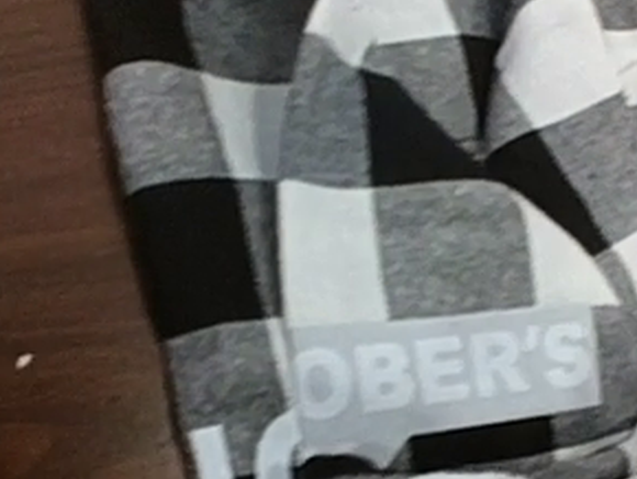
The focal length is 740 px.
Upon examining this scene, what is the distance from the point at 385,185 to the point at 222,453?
7.5 centimetres

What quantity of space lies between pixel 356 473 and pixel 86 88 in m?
0.125

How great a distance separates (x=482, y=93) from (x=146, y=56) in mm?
99

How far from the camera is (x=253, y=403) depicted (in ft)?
0.534

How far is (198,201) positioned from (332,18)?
5.5cm

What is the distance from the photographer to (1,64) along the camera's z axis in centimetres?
19.2

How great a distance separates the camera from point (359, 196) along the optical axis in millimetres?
180

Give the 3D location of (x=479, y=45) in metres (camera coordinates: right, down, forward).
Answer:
(0.048, -0.061, 0.220)

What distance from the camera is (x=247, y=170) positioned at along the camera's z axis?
0.179 metres

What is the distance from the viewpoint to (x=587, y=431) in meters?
0.169

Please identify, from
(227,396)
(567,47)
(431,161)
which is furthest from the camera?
(567,47)

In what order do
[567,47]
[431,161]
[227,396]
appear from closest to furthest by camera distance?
[227,396]
[431,161]
[567,47]

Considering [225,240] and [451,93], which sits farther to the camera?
[451,93]

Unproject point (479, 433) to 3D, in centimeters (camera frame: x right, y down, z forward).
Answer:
(3.8, 4.6, 16.7)

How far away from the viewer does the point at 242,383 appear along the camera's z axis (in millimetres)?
163

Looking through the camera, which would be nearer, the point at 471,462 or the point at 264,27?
the point at 471,462

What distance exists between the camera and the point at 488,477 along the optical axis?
14.5 cm

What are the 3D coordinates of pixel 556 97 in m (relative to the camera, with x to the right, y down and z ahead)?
(0.068, -0.042, 0.205)

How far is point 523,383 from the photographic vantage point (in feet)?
0.561

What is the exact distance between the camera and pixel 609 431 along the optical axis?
169 mm

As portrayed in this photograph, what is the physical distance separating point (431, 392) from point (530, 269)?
0.130ft

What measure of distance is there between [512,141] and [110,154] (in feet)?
0.358

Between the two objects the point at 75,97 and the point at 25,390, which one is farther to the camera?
the point at 75,97
